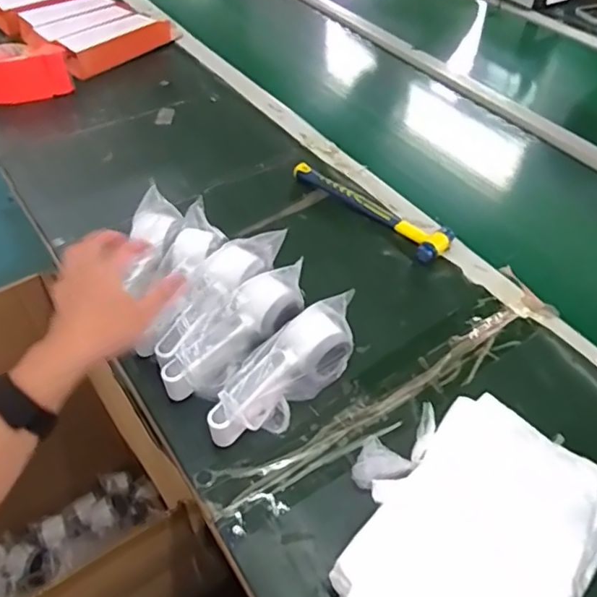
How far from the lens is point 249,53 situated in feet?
6.737

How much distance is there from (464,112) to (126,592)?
6.091ft

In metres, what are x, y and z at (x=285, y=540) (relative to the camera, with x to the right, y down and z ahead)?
(-0.011, 0.205, 0.486)

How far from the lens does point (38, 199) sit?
0.789 meters

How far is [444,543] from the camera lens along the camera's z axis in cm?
45.6

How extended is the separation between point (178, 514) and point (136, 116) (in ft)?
2.087

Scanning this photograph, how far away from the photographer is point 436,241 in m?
0.711

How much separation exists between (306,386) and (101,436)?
76.7cm

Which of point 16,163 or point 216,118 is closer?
point 16,163

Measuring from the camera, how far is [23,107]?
94.2 centimetres

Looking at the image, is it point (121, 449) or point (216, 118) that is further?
point (121, 449)

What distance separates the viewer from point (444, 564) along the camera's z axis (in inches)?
17.64

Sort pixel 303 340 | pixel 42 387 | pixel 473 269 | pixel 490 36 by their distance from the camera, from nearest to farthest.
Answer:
1. pixel 42 387
2. pixel 303 340
3. pixel 473 269
4. pixel 490 36

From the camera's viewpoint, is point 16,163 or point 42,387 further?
point 16,163

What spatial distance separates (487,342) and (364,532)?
263 mm

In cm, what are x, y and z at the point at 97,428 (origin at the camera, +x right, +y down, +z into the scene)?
(-41.3, 26.7, 117.0)

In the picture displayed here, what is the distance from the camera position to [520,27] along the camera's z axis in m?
1.287

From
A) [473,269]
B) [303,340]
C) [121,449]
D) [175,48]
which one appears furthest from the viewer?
[121,449]

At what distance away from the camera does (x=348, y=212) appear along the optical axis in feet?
2.505

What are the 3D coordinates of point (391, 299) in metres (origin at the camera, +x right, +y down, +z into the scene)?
(0.111, 0.001, 0.684)

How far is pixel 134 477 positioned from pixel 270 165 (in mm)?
776

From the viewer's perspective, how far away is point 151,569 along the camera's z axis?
64.3cm

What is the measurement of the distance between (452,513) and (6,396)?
369 mm
